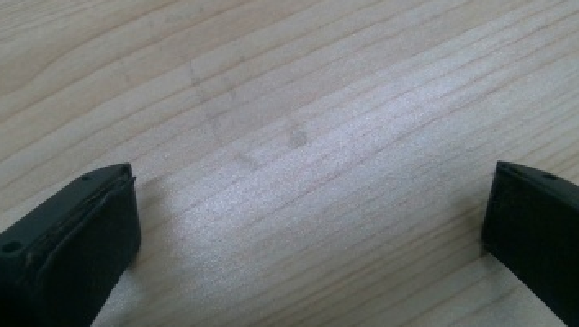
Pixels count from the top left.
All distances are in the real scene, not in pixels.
What's the straight distance from the spot at (465,138) over to the spot at (149,213)? -> 100 mm
How far is the spot at (144,303) from where the picture was taken? -> 100 mm
What's the spatial distance between the spot at (144,303) and the spot at (488,308)? -> 98 mm
Say the depth of the spot at (457,216). -> 109 mm
Find the distance between the spot at (121,115) and the spot at (457,216). -> 108 mm
The spot at (488,308) is how far from the camera? -> 104 mm
Camera distance of the spot at (149,213)? -> 104 mm
